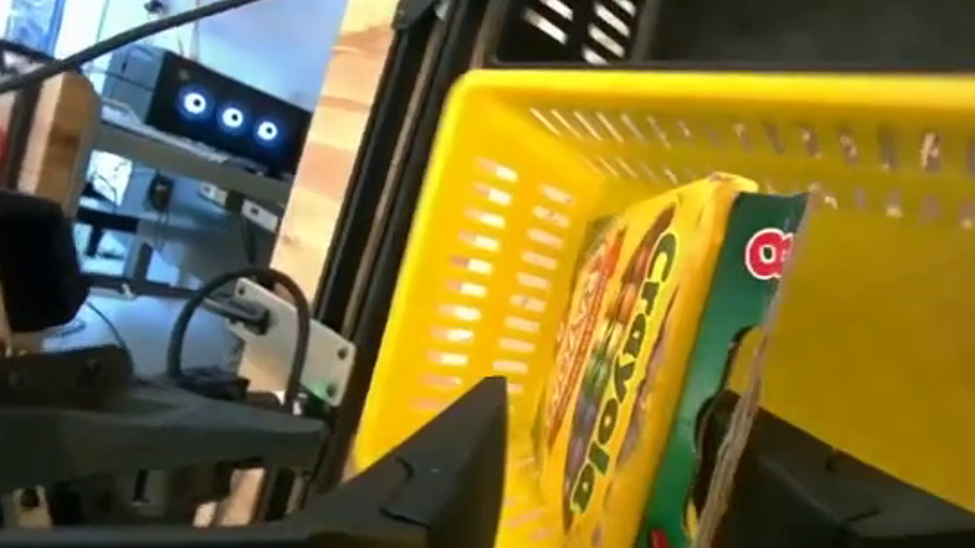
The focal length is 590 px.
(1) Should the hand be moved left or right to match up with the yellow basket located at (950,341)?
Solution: Right.
